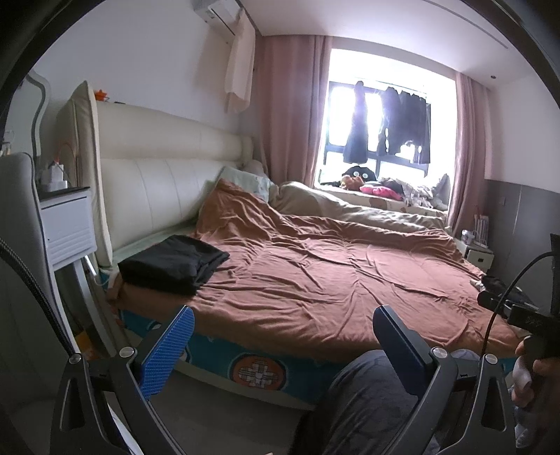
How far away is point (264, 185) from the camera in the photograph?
151.4 centimetres

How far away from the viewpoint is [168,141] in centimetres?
94.1

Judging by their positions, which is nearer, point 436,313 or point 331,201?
point 436,313

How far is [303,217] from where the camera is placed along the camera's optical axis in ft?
4.379

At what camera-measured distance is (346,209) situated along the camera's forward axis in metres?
1.522

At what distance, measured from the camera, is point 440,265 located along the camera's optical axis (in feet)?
2.978

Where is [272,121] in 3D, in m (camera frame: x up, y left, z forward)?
(1.138, 0.083, 1.799)

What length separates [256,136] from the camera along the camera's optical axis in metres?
1.922

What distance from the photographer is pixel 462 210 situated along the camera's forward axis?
1514 millimetres

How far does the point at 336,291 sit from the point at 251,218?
2.146ft

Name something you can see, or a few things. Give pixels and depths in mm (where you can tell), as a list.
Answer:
- white nightstand [67, 224]
- bed [266, 373]: 489 mm
- cream headboard [158, 189]: 865 mm
- folded black garment [173, 264]: 546 mm

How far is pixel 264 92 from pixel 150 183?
1588 millimetres

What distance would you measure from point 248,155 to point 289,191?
0.693m

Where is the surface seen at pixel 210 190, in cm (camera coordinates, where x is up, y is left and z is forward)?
(33.3, 45.5, 131.0)

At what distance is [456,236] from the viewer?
62.74 inches

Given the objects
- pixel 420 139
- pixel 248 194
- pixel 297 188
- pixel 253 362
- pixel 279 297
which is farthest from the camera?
pixel 420 139

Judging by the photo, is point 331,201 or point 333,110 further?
point 333,110

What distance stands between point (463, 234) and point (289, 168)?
1782mm
